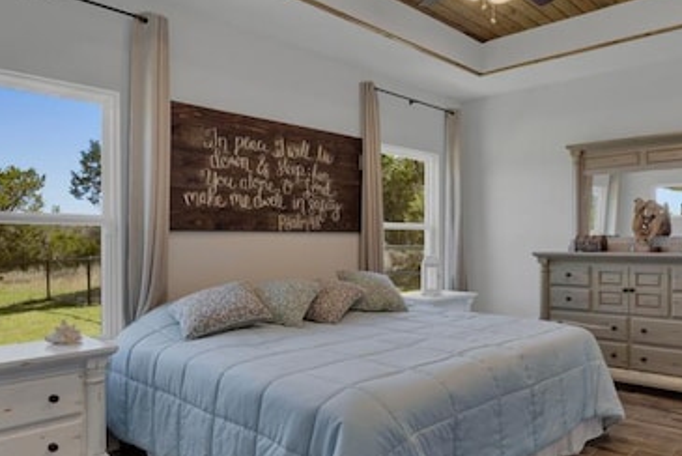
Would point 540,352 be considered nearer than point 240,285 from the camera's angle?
Yes

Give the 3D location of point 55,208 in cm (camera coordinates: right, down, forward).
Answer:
(-153, -10, 336)

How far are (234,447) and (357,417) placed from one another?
0.62 m

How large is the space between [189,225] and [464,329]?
1.86 m

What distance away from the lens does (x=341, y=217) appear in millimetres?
4513

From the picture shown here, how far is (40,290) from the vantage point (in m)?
3.33

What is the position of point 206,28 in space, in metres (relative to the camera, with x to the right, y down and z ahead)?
(-0.85, -1.30, 3.88)

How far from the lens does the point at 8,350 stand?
2.79m

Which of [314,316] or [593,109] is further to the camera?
[593,109]

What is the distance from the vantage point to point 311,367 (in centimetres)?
228

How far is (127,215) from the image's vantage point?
347cm

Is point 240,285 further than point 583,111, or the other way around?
point 583,111

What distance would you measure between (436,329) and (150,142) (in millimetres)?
1994

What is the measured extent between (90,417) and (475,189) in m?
4.03

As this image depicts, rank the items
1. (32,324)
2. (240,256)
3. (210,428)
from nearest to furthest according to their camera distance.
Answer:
(210,428) → (32,324) → (240,256)

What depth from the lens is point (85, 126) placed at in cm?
348

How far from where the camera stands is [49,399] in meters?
2.69

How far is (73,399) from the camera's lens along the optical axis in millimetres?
2743

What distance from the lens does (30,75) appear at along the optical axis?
321 centimetres

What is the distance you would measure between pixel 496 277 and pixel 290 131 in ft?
8.31

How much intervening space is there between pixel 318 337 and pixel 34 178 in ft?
5.80

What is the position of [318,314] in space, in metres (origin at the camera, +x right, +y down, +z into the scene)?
(-0.12, 0.54, 3.48)

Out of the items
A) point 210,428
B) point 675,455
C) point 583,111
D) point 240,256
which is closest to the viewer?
point 210,428
